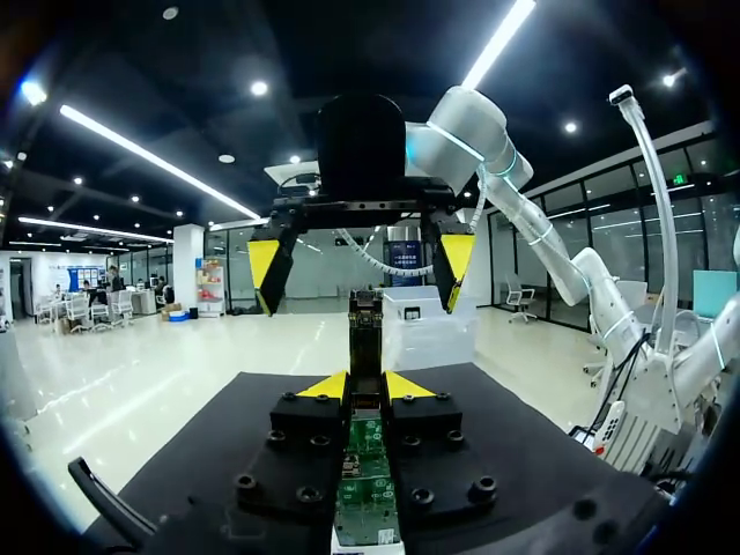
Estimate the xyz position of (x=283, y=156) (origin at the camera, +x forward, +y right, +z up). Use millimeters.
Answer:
(2960, -1253, 1767)

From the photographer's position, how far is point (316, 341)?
3.440 metres

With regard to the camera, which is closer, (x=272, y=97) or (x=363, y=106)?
(x=363, y=106)

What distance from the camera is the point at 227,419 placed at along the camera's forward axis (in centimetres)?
37.0

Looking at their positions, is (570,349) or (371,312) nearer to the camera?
(371,312)

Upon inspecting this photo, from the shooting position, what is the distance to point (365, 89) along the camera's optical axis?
1.796 m

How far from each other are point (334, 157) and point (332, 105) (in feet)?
0.140

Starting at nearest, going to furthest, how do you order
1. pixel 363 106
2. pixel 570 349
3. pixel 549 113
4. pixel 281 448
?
pixel 281 448 → pixel 363 106 → pixel 549 113 → pixel 570 349

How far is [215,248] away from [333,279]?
3.312m

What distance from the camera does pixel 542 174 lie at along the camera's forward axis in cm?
317.8

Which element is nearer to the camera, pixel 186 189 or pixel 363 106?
pixel 363 106

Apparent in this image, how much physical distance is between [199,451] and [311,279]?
5.225 metres

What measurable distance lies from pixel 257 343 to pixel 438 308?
2.639 m

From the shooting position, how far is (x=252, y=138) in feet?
7.754

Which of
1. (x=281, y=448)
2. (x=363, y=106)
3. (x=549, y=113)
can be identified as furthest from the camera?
(x=549, y=113)

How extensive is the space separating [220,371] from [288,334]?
5.340ft

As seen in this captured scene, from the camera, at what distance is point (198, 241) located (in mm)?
5087

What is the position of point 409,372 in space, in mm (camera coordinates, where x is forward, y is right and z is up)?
(641, 104, -255)

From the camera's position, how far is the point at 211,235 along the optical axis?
5344mm

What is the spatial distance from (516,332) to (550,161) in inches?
111.74

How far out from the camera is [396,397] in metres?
0.087

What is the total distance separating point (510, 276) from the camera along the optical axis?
457.9cm

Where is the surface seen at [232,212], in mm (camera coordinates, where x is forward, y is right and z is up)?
(4954, -3321, 1653)
